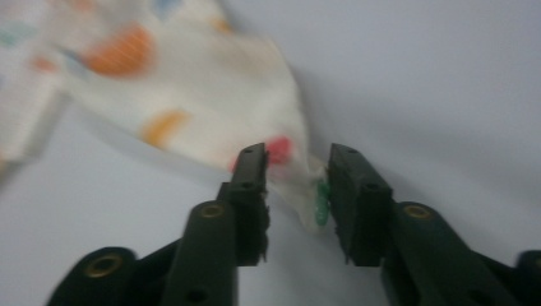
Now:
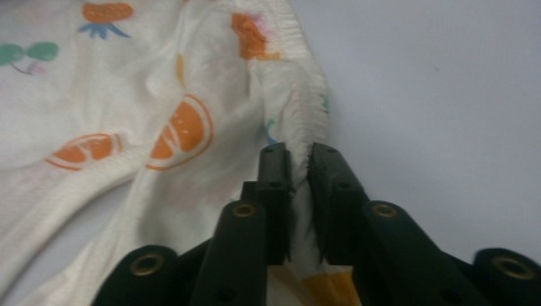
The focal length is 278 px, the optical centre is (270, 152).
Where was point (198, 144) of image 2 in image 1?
[123, 39]
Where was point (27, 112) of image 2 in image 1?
[29, 65]
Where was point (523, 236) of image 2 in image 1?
[332, 19]
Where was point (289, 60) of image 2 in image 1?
out of view
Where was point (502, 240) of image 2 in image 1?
[318, 25]
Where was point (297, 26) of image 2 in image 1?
out of view
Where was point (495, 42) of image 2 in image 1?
out of view
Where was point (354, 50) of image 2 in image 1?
out of view
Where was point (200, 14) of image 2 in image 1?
out of view
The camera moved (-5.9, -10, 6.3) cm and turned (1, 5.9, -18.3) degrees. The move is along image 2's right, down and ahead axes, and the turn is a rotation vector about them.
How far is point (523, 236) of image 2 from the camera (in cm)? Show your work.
In image 1: (332, 19)
Lens distortion: small
Corrected for the turn = (332, 19) rotated by (-1, -5.9, 18.3) degrees = (339, 49)
Disparity in y = 49 - 236 = -187 px
Pixels from centre = 49 - 152 = -103 px
Depth = (focal length * move down - pixels from centre * move ahead) / disparity = (278 * (-10) - (-103) * 6.3) / (-187) = (-2780 - (-648.9)) / (-187) = -2131.1 / (-187) = 11.4 cm
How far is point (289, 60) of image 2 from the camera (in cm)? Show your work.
In image 1: out of view, so can't triangulate
Estimated depth: about 13.7 cm
